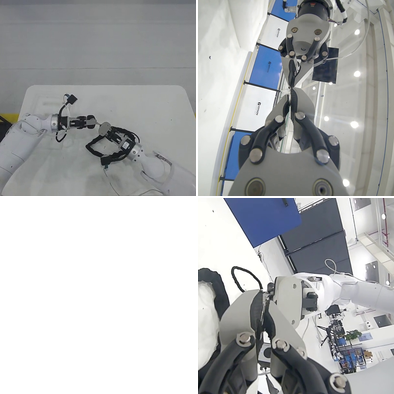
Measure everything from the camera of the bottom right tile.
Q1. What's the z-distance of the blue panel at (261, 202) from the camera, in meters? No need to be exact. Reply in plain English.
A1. In this image, the depth of the blue panel at (261, 202) is roughly 1.0 m.

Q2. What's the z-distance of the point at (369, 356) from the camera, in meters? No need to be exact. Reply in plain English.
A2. In this image, the depth of the point at (369, 356) is roughly 5.7 m.

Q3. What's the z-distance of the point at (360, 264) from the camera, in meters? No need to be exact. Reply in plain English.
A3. In this image, the depth of the point at (360, 264) is roughly 7.0 m.

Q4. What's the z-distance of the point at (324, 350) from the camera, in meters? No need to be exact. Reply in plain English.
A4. In this image, the depth of the point at (324, 350) is roughly 5.3 m.

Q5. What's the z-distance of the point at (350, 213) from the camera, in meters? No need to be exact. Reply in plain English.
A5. In this image, the depth of the point at (350, 213) is roughly 6.3 m.

